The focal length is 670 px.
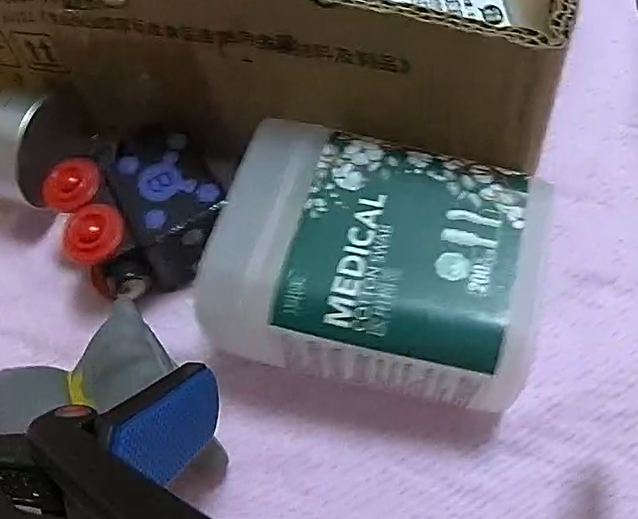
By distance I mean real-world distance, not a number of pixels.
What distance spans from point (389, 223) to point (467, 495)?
0.075m

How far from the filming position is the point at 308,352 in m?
0.159

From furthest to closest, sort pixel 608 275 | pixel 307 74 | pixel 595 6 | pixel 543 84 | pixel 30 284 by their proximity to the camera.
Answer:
pixel 595 6 → pixel 30 284 → pixel 608 275 → pixel 307 74 → pixel 543 84

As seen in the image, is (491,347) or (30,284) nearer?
(491,347)

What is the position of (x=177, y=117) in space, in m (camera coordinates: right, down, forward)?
(-0.046, -0.044, 0.206)

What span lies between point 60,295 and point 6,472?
0.398 ft

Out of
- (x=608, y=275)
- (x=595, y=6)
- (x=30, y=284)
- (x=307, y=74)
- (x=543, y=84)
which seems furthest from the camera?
(x=595, y=6)

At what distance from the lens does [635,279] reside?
0.187 metres

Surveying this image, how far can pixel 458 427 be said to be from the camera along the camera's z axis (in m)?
0.174

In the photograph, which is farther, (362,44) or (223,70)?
(223,70)

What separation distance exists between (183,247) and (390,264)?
6.6cm

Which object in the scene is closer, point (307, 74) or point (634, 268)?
point (307, 74)

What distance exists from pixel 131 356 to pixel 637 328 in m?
0.143

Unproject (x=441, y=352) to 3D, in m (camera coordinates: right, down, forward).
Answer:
(0.027, 0.021, 0.148)

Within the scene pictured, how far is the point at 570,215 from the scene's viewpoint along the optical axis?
201 mm

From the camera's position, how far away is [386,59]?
0.507 ft

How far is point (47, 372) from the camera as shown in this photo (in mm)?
179

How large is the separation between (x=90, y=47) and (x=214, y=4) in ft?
0.181

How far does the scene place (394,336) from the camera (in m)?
0.150

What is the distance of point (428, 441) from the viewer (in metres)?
0.174

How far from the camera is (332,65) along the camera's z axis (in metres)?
0.163

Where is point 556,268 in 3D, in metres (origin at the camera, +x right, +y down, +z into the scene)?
(0.072, 0.003, 0.193)

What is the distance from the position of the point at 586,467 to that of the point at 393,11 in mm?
129
